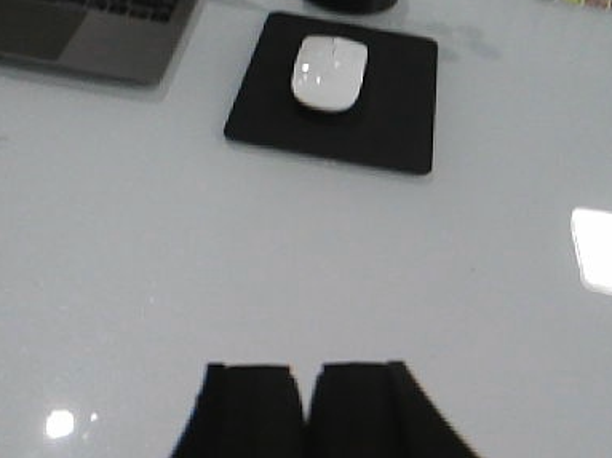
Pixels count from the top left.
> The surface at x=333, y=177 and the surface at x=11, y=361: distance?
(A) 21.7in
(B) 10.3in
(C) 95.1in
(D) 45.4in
(B) 10.3in
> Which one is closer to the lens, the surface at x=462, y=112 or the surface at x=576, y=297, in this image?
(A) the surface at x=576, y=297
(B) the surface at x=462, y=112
(A) the surface at x=576, y=297
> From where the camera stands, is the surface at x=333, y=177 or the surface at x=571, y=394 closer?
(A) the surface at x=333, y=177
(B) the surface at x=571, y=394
(B) the surface at x=571, y=394
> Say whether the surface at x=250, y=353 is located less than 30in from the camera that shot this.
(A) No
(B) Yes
(B) Yes
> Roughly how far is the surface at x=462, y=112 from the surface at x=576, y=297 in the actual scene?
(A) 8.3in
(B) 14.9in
(A) 8.3in
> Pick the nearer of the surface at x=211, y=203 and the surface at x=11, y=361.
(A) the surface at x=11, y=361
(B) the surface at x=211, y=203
(A) the surface at x=11, y=361
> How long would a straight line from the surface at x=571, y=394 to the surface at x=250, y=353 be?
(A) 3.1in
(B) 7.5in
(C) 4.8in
(B) 7.5in
